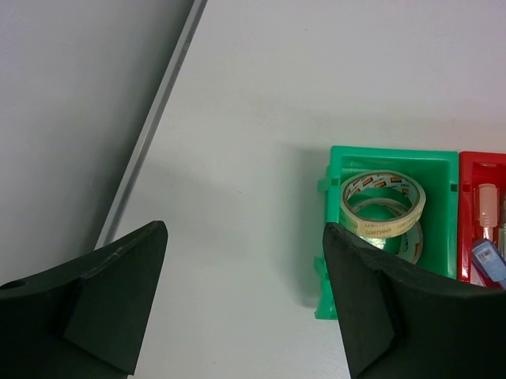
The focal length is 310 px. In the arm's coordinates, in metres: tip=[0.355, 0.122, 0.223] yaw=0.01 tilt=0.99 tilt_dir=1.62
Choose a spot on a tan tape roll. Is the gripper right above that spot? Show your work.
Tan tape roll: pixel (369, 228)
Where the gripper would land: (262, 226)
Offset right in the picture ≈ 0.103 m
Offset up in the picture ≈ -0.003 m
Picture right, in the arm's axes = (cos(yaw), sin(yaw)) = (cos(0.01), sin(0.01)) = (1.000, 0.010)
Picture up, in the arm's axes = (-sin(yaw), cos(yaw)) = (-0.010, 1.000)
Move = offset right × picture right + offset up × picture up = 0.103 × (1.000, 0.010) + (-0.003) × (-0.010, 1.000) = (0.103, -0.002) m
Target = tip + move = (0.355, 0.122) + (0.103, -0.002) = (0.458, 0.120) m
Length of the move = √(0.103² + (-0.002)²) = 0.103 m
Lined up (within 0.02 m)? 0.103 ≥ 0.02, so no
